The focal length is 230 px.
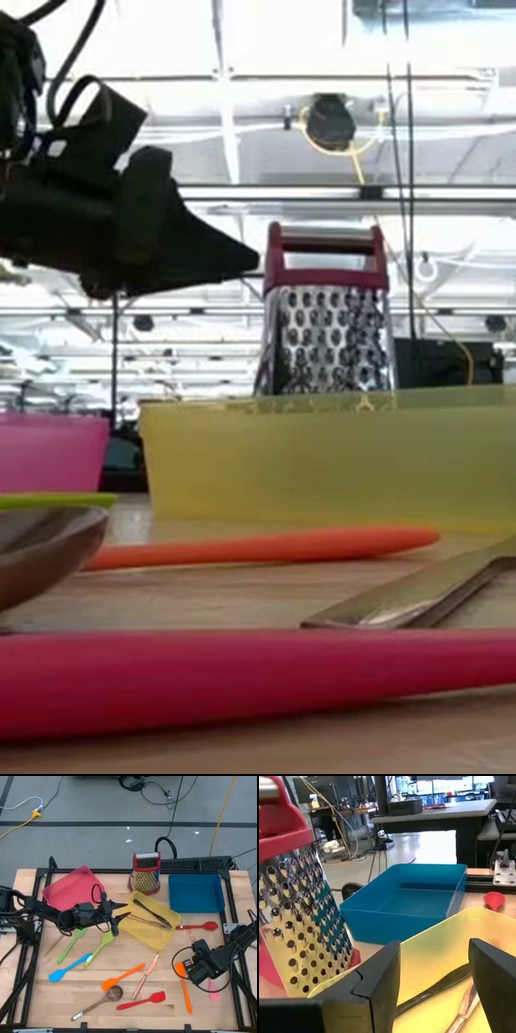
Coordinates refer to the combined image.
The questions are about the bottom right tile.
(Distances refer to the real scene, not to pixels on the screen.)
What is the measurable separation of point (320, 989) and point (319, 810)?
16.142 ft

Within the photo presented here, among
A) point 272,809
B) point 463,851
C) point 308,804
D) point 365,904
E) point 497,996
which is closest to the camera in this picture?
point 497,996

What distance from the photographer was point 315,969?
0.260m

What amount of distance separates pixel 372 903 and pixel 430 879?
0.170m

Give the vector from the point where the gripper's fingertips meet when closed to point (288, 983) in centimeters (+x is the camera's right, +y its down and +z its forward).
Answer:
(-11.7, 5.7, 12.6)

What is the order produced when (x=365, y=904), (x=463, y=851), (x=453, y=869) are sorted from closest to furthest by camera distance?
(x=365, y=904), (x=453, y=869), (x=463, y=851)

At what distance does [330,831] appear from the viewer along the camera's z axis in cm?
482.7

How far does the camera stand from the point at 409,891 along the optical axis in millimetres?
600

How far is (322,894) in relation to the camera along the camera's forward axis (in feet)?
0.903

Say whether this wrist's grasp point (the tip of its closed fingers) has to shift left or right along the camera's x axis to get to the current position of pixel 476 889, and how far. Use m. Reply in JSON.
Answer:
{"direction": "right", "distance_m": 0.195}

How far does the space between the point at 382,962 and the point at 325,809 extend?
5023 mm

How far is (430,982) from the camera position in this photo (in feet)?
0.980

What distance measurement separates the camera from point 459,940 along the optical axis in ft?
1.023

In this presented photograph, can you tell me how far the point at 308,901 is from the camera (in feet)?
0.829

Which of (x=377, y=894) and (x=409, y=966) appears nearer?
(x=409, y=966)

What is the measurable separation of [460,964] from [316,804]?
490.7cm

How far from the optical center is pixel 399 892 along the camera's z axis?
0.600 meters

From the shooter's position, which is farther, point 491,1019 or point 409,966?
point 409,966

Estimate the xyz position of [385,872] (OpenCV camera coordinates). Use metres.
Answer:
(-0.003, -0.077, 0.564)

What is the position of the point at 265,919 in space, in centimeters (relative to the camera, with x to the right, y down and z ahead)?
(-10.7, 1.3, 21.5)

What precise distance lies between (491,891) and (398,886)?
23.6cm

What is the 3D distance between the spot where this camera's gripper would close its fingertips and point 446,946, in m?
0.204

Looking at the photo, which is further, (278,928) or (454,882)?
(454,882)

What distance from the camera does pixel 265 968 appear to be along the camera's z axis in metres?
0.229

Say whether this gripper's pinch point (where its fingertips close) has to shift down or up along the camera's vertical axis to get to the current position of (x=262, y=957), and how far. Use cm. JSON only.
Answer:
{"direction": "down", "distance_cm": 2.9}

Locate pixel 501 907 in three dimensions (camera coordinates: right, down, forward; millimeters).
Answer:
(236, 5, 456)

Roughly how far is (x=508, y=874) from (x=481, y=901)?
4.98 inches
